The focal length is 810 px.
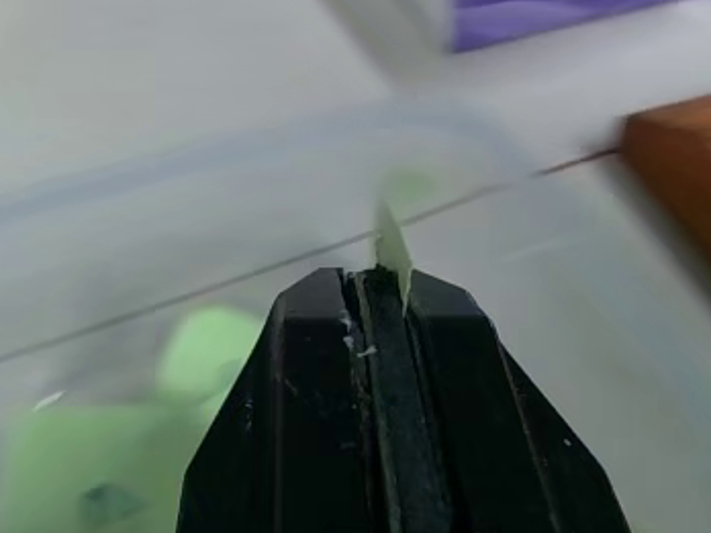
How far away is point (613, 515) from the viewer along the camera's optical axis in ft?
0.214

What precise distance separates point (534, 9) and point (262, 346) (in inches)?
10.08

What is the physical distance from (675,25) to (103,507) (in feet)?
0.878

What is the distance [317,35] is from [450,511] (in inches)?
11.12

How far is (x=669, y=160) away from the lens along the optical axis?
247 mm

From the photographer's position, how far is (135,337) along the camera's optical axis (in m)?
0.220

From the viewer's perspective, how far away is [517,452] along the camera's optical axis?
66 millimetres

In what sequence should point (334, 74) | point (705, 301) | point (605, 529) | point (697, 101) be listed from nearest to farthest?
point (605, 529)
point (705, 301)
point (697, 101)
point (334, 74)

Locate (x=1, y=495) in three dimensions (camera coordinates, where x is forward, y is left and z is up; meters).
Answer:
(0.180, 0.081, -0.053)

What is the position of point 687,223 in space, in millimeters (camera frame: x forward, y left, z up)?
(237, -94, 12)

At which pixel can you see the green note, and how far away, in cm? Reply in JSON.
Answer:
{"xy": [395, 252], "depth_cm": 9.6}

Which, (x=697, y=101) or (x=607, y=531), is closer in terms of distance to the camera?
(x=607, y=531)

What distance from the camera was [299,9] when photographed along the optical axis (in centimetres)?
33.6

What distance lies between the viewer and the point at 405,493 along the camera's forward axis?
0.064 m

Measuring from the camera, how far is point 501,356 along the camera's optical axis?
7.6cm

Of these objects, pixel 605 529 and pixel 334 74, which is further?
pixel 334 74

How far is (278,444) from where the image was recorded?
63 millimetres
